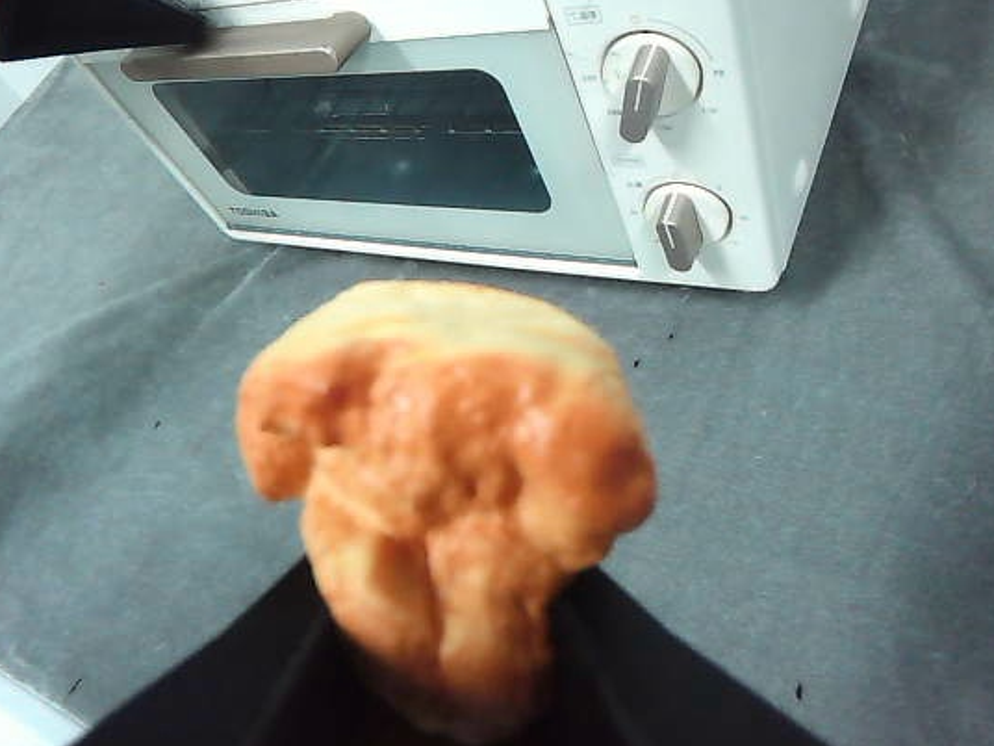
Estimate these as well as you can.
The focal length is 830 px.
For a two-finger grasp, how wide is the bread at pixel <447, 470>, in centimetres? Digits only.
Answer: 3.9
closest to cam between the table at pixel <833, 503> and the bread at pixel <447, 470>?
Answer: bread
